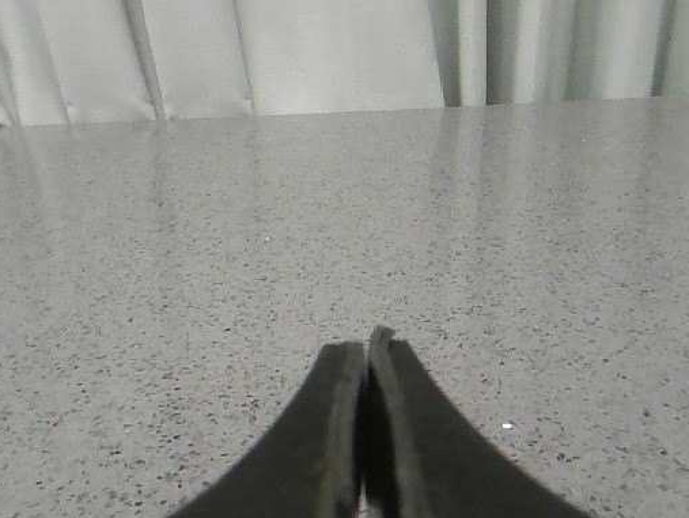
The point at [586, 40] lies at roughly 68.3 cm from the camera.
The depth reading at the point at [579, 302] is 30.9 cm.
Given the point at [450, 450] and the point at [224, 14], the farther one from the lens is the point at [224, 14].
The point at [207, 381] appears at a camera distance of 26.8 cm.
